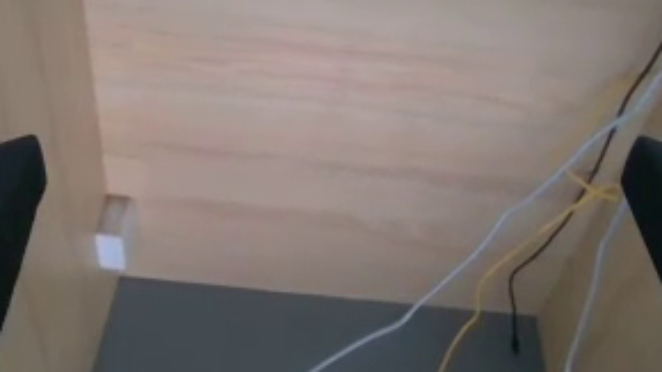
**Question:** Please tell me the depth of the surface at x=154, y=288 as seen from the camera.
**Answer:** Along the camera's viewing axis, the surface at x=154, y=288 is 130.0 centimeters out.

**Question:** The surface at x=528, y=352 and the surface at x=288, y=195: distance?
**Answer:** Going straight from the surface at x=528, y=352 to the surface at x=288, y=195 covers 49.3 centimeters.

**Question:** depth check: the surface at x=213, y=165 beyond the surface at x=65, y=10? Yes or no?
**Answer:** Yes.

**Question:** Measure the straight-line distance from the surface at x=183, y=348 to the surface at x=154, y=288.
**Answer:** The segment joining the surface at x=183, y=348 and the surface at x=154, y=288 has a length of 12.5 centimeters.

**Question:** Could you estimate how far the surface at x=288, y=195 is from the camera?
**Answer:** From where the picture was taken, the surface at x=288, y=195 is about 117.6 centimeters away.

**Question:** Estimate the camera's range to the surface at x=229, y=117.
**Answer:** The image puts the surface at x=229, y=117 at a depth of 107.1 centimeters.

